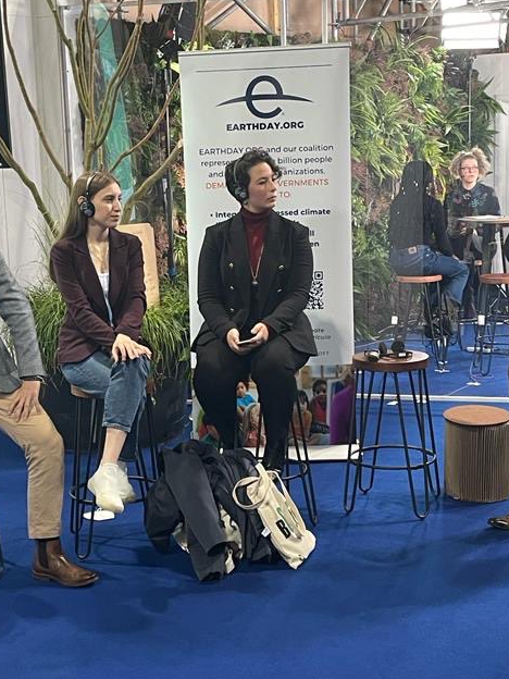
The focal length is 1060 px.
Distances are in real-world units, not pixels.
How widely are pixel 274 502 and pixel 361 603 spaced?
551 millimetres

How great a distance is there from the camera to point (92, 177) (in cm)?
402

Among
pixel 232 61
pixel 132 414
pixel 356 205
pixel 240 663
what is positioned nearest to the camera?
pixel 240 663

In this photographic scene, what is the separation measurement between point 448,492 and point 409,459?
271 millimetres

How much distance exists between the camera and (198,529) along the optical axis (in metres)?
3.60

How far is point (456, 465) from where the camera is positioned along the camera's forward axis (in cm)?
438

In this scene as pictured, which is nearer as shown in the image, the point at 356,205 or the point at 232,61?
the point at 232,61

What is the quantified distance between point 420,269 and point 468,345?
1.66ft

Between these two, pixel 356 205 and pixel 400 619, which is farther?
pixel 356 205

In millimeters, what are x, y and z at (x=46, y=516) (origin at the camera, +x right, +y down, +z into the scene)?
(-703, 597, 3555)

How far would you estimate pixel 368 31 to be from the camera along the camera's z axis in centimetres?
570

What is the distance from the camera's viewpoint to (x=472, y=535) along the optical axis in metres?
3.97

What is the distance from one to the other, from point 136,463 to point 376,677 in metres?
2.27

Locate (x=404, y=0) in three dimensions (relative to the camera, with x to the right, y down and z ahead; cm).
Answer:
(79, -179, 564)

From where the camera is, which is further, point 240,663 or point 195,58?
point 195,58

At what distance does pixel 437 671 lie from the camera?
2.91 meters

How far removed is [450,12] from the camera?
5.60 m

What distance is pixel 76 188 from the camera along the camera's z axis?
4128 mm

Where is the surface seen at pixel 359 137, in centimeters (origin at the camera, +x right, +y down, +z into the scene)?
(57, -109, 572)

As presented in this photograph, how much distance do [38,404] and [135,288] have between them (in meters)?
0.69

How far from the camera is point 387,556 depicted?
12.4 feet

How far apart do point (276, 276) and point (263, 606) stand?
4.66 ft

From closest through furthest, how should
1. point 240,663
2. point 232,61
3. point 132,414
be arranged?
point 240,663 < point 132,414 < point 232,61
